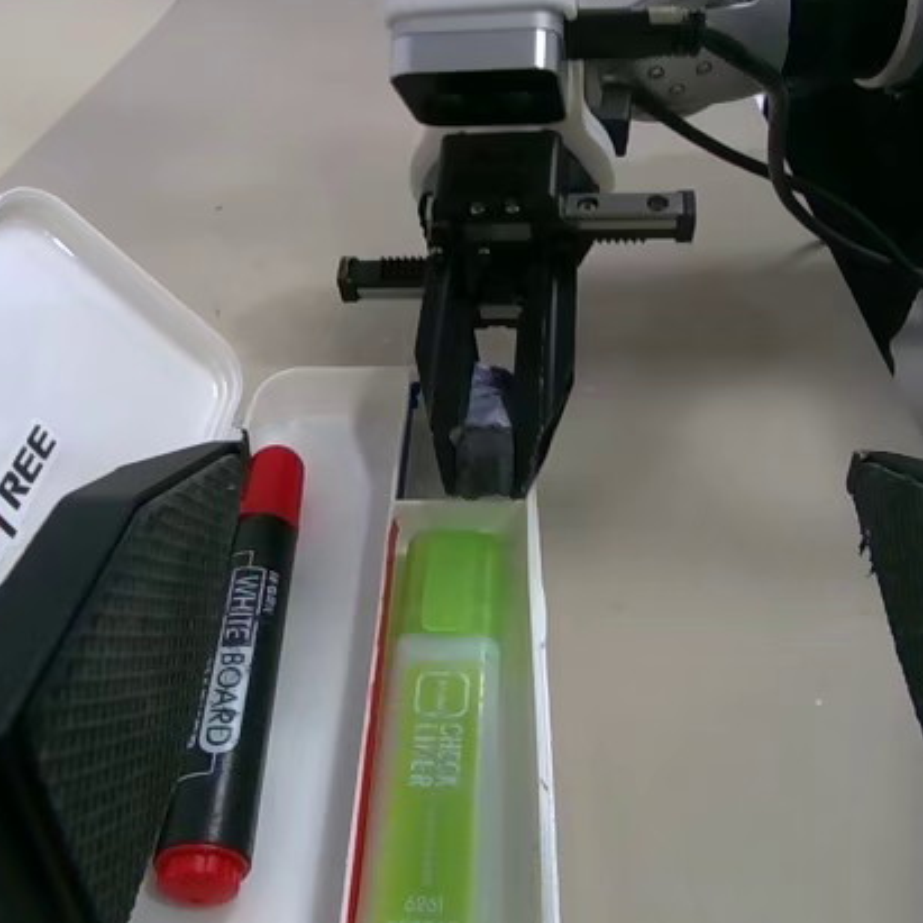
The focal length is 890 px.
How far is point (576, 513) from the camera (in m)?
0.251
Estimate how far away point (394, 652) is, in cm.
20.8
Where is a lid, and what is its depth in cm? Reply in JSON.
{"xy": [454, 587], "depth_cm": 21.9}
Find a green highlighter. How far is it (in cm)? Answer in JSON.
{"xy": [434, 827], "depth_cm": 17.7}
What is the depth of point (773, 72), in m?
0.285
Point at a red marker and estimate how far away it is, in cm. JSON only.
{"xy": [205, 845], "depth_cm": 17.1}
